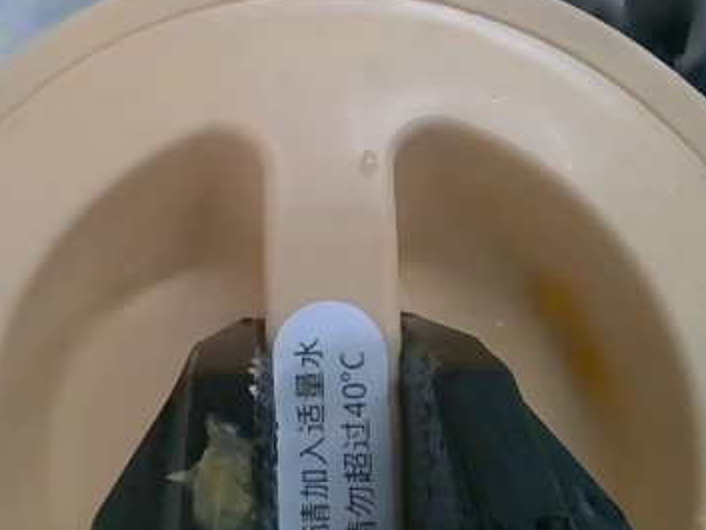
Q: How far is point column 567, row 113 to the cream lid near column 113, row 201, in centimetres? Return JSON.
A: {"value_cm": 6.3}
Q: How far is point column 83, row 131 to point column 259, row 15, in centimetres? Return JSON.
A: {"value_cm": 3.0}
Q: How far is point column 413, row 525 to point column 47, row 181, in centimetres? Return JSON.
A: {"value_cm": 6.2}
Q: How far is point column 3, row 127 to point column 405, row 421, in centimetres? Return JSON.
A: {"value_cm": 6.5}
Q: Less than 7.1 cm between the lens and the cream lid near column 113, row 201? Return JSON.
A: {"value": false}
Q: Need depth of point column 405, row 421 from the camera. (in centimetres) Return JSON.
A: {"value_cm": 8.7}
